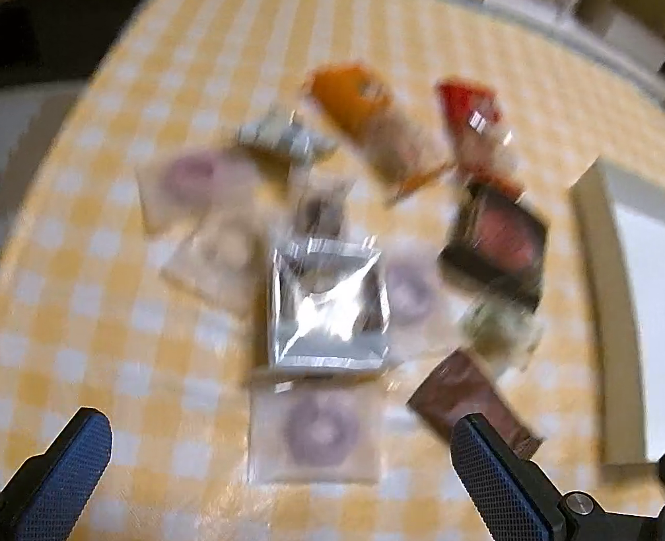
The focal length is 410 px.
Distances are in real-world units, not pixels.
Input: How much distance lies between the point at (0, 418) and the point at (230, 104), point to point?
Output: Somewhere around 300 millimeters.
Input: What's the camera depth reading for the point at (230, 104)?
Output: Approximately 330 millimeters.
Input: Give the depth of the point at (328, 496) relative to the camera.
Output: It's about 229 millimeters away.
